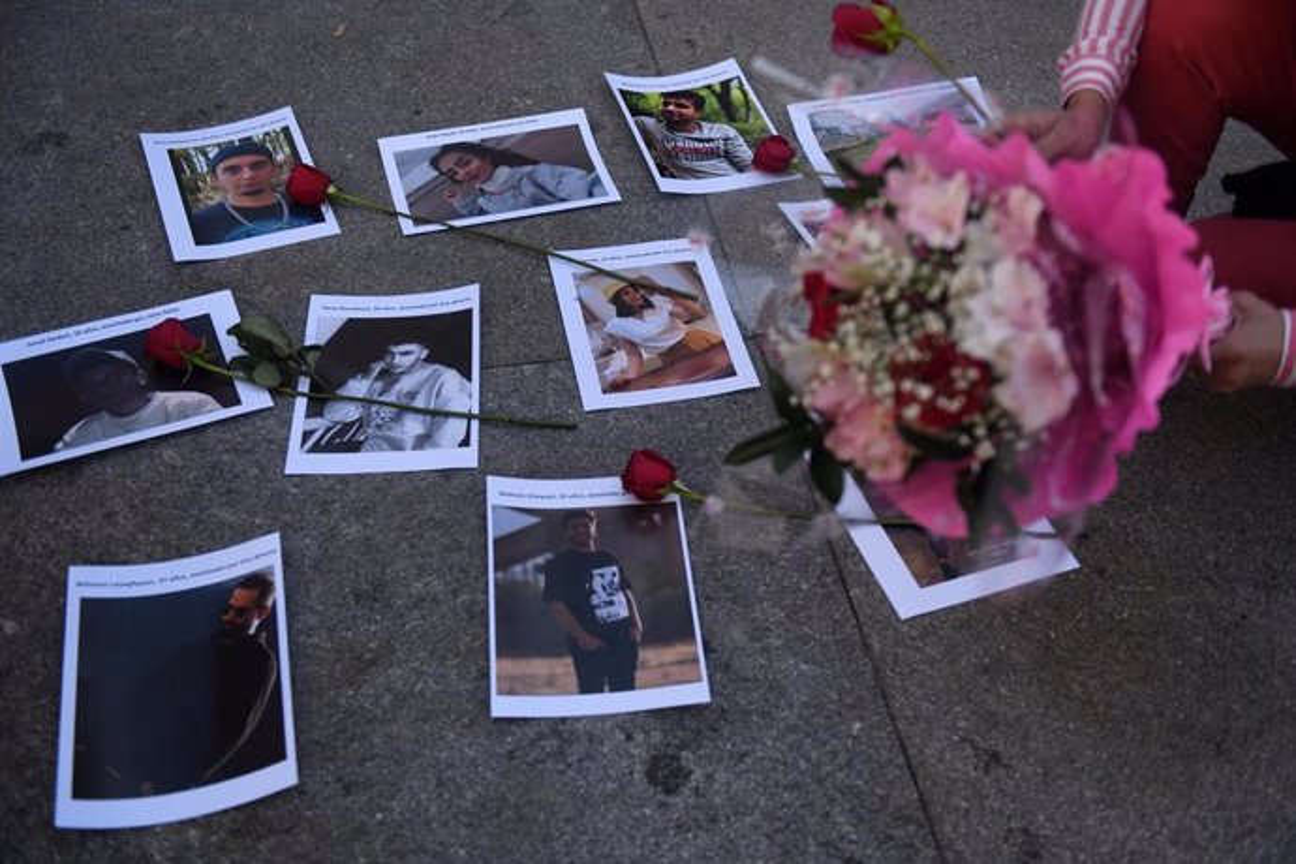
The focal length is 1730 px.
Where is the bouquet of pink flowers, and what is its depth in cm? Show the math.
Location: (985, 327)
Edge pixels: (729, 459), (1176, 218)
Size in the image = √((1176 − 729)² + (459 − 218)²) = 508 px
Real size ≈ 38.0 cm
Distance = focal length × real size ÷ size in the image = 1730 × 38.0 ÷ 508 = 129.4 cm
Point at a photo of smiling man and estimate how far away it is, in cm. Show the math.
Location: (231, 186)
Edge pixels: (153, 179), (331, 211)
Size in the image = √((331 − 153)² + (211 − 179)²) = 181 px
Real size ≈ 22.2 cm
Distance = focal length × real size ÷ size in the image = 1730 × 22.2 ÷ 181 = 212.2 cm
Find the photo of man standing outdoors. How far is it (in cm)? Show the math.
Location: (594, 607)
Edge pixels: (570, 511), (615, 692)
Size in the image = √((615 − 570)² + (692 − 511)²) = 187 px
Real size ≈ 18.6 cm
Distance = focal length × real size ÷ size in the image = 1730 × 18.6 ÷ 187 = 172.1 cm
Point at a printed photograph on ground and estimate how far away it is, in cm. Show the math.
Location: (175, 690)
Edge pixels: (119, 825), (243, 543)
Size in the image = √((243 − 119)² + (825 − 543)²) = 308 px
Real size ≈ 29.7 cm
Distance = focal length × real size ÷ size in the image = 1730 × 29.7 ÷ 308 = 166.8 cm
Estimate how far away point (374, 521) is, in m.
1.80
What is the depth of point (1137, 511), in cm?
183.2
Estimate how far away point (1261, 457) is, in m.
1.89
